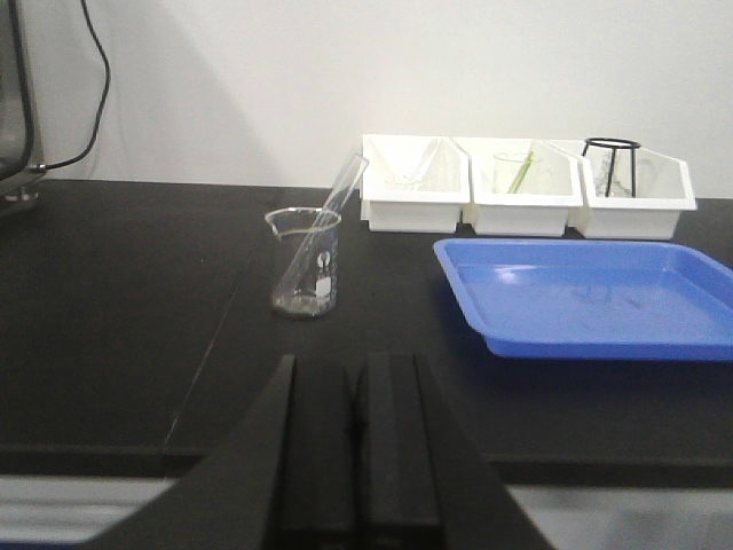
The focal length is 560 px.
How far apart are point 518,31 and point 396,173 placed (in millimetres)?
325

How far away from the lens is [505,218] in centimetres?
83.3

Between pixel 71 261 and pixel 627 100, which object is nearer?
pixel 71 261

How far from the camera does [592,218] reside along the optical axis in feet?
2.710

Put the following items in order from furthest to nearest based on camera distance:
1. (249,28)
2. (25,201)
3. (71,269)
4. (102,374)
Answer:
(249,28)
(25,201)
(71,269)
(102,374)

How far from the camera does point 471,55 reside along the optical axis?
1016mm

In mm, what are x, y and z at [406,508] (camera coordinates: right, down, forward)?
(7, 33, 73)

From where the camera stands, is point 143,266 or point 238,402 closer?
point 238,402

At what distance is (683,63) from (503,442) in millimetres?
908

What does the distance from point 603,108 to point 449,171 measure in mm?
379

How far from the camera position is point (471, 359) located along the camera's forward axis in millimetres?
511

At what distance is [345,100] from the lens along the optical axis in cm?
104.5

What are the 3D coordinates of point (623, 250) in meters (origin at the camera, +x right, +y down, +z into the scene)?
(0.340, -0.002, 0.719)

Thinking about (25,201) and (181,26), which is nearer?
(25,201)

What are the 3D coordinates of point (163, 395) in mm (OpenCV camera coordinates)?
(-150, 113, 450)

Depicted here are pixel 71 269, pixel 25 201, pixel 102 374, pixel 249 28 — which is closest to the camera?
pixel 102 374

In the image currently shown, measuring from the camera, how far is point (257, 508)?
0.225 feet

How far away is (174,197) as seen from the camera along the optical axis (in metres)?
0.997

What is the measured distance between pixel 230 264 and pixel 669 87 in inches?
33.53

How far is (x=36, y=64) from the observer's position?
1.013m

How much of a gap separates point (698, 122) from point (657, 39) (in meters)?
0.174

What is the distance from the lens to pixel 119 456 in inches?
15.44

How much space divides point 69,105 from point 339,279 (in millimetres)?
696
